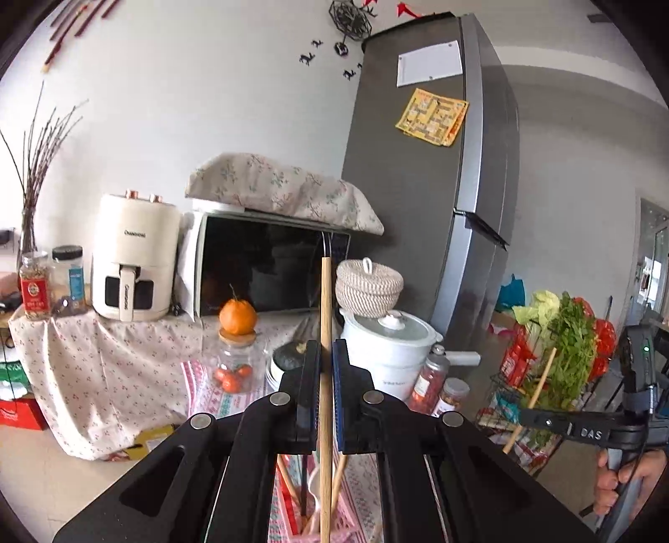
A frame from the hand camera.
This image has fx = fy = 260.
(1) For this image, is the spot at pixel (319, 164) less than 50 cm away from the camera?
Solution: No
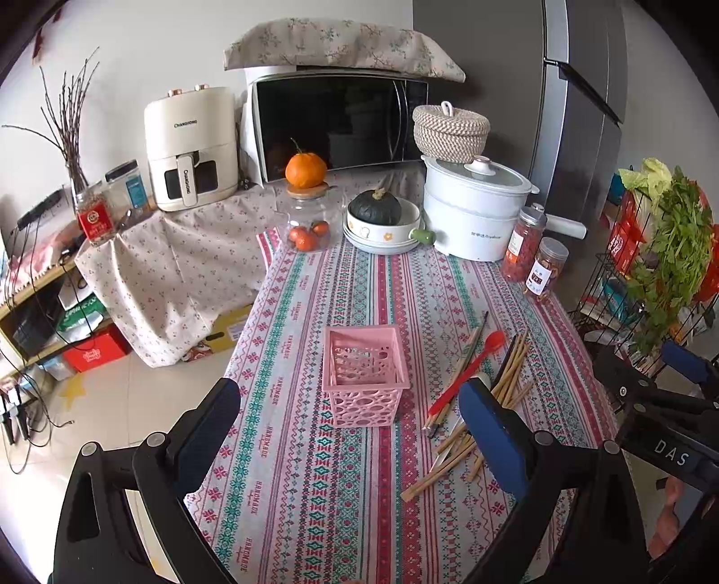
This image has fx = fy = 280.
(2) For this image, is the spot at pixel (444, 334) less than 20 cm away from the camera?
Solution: No
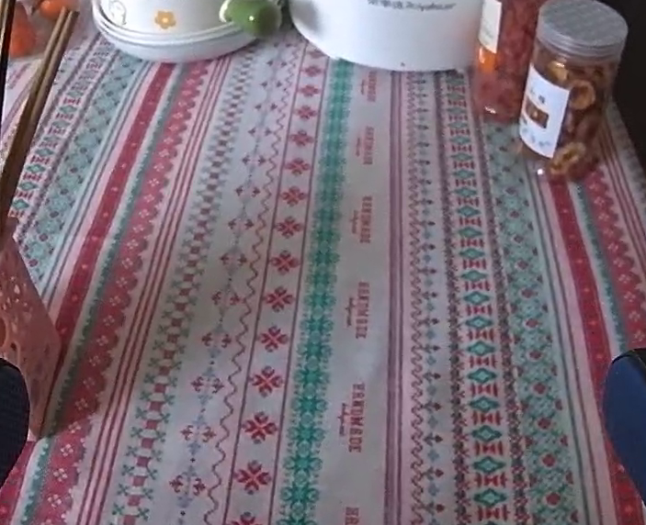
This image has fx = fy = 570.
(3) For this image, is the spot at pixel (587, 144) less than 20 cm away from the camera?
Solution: No
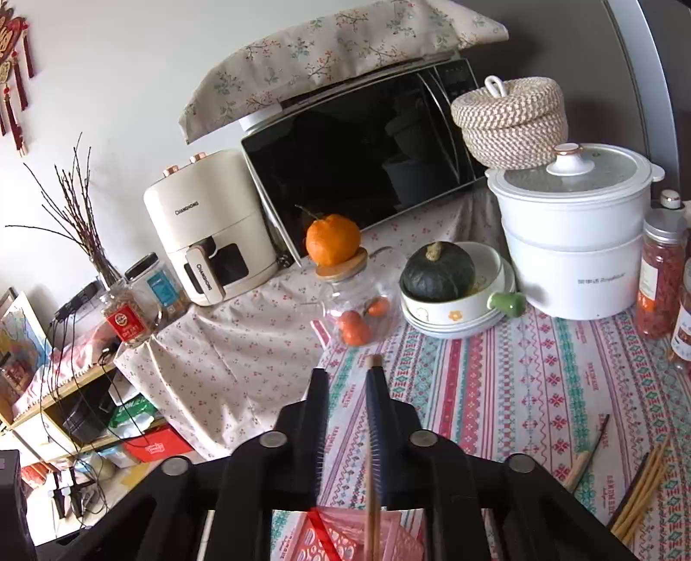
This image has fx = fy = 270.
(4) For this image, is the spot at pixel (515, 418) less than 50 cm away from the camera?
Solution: Yes
